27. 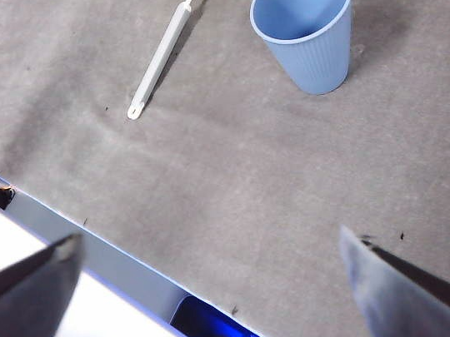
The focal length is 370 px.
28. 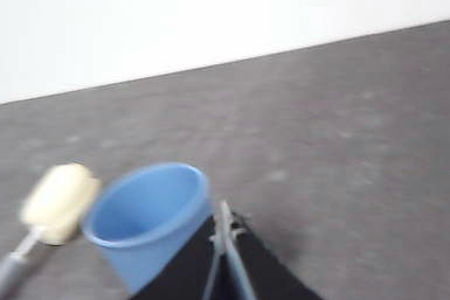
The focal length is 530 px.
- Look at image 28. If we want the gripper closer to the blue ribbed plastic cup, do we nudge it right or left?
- left
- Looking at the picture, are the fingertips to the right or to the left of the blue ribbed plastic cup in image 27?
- left
